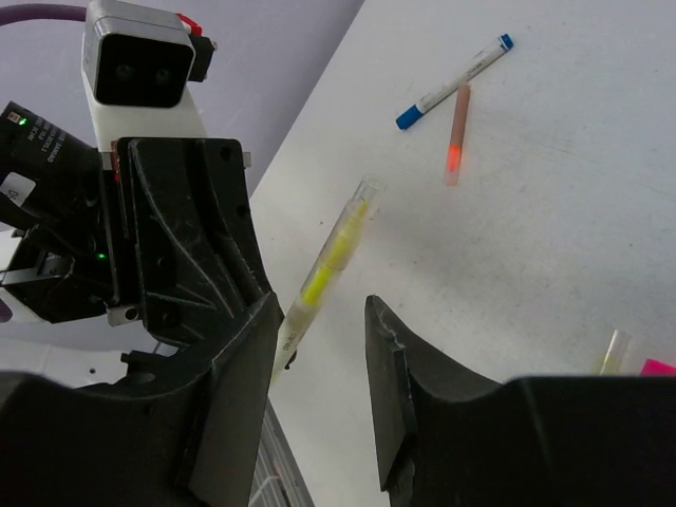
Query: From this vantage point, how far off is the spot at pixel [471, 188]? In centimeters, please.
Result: It's 39.0 cm away.
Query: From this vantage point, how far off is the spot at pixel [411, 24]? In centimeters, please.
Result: Estimated at 56.6 cm.
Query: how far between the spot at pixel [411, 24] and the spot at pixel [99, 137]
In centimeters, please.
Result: About 50.0 cm, straight-line.
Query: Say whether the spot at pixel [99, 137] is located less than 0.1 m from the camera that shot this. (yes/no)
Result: no
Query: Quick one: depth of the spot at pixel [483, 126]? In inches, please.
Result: Roughly 16.0 in from the viewpoint.
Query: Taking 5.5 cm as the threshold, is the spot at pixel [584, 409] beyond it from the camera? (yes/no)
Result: no
